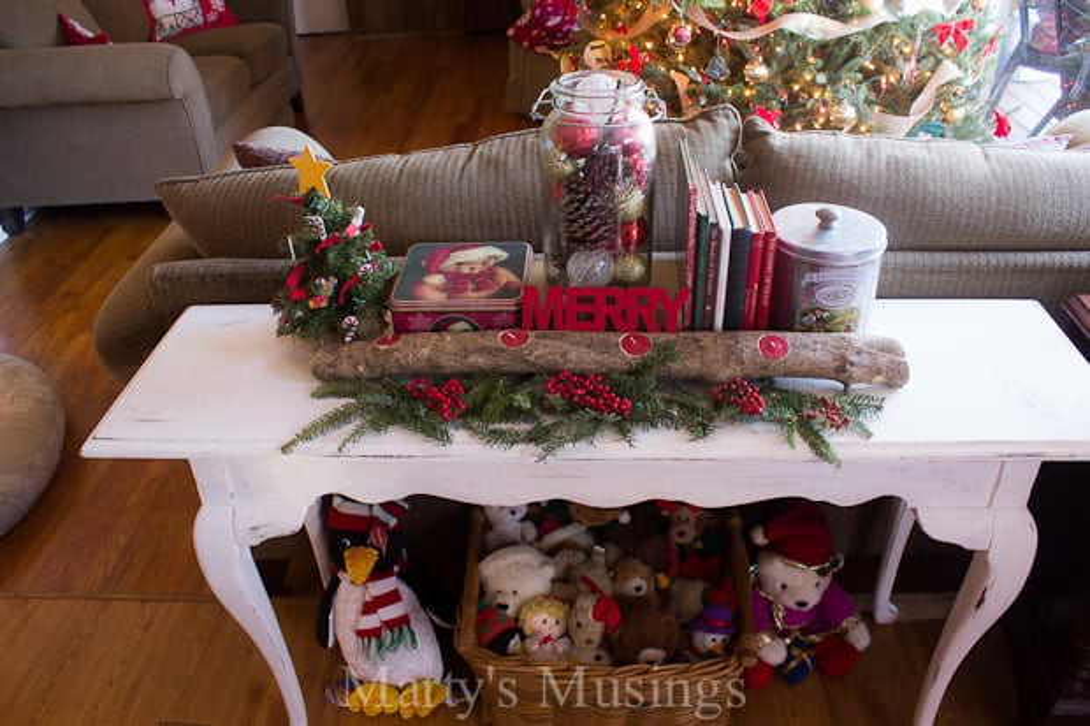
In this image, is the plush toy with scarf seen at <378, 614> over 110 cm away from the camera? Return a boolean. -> True
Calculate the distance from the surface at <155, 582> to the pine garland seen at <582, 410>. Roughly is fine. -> 113 cm
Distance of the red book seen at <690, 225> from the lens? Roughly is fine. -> 170 cm
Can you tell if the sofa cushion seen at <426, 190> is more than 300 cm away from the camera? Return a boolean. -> False
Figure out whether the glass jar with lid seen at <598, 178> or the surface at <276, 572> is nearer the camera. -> The glass jar with lid seen at <598, 178>
